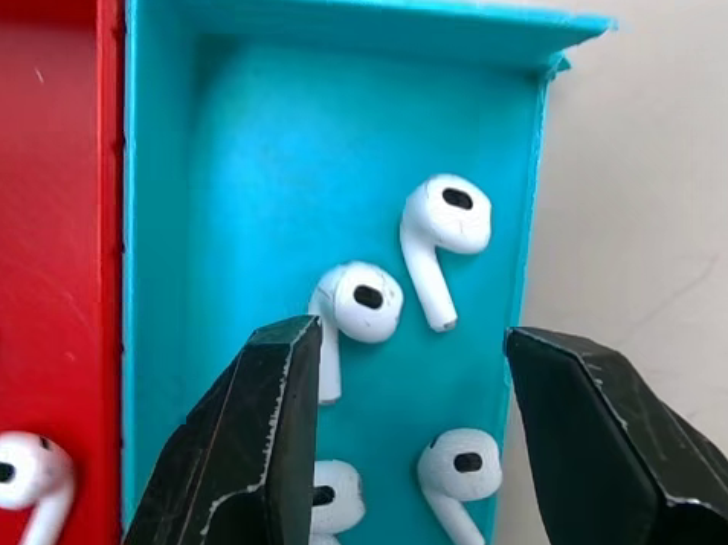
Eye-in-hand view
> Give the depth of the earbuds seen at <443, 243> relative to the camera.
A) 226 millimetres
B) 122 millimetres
B
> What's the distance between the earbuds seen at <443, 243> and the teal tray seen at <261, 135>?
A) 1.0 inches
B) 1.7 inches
B
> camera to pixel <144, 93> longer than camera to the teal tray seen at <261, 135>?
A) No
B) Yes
A
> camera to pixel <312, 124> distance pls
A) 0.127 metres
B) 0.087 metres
A
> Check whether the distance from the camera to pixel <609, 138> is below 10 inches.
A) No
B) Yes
B
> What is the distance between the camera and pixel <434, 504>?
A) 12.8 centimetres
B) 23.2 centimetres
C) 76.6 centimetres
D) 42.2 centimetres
A
